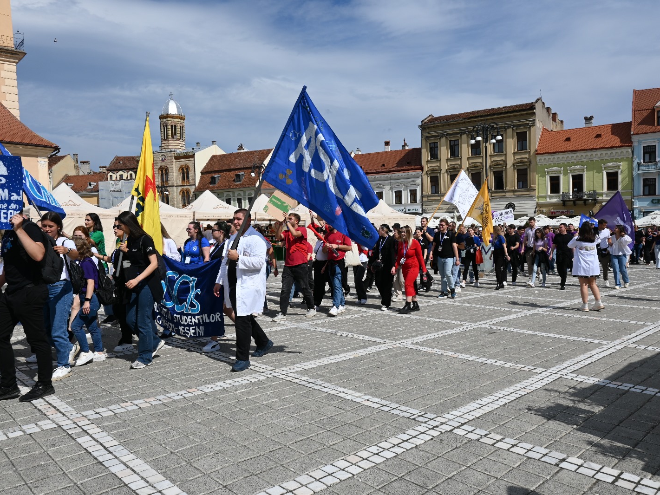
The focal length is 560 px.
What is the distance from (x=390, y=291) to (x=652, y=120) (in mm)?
45464

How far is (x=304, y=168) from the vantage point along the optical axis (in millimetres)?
6542

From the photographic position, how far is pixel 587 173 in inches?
1923

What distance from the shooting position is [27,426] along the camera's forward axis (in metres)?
4.55

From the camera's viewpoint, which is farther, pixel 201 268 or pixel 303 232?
pixel 303 232

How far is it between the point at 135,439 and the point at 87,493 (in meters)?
0.85

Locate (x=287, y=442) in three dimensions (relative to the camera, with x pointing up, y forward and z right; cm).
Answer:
(-148, 424, -33)

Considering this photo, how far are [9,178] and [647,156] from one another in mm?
50801

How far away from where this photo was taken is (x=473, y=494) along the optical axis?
11.3ft

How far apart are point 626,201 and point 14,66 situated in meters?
46.4

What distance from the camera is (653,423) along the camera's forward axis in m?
4.68

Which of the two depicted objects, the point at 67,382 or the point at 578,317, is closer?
the point at 67,382

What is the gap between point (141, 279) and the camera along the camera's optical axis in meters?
6.37

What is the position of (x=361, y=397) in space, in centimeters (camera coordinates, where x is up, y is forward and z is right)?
(-143, 535, 30)

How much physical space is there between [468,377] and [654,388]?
70.8 inches

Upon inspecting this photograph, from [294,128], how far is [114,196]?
2985 inches

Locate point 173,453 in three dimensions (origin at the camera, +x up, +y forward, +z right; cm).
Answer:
(-149, 401, -113)

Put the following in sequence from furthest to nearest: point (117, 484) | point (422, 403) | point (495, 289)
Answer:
point (495, 289)
point (422, 403)
point (117, 484)

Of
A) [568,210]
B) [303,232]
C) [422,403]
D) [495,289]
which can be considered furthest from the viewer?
[568,210]

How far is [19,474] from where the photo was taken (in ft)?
11.9

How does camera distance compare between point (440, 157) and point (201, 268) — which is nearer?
point (201, 268)

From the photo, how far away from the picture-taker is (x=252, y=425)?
4585 mm

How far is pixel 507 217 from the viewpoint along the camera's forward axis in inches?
843
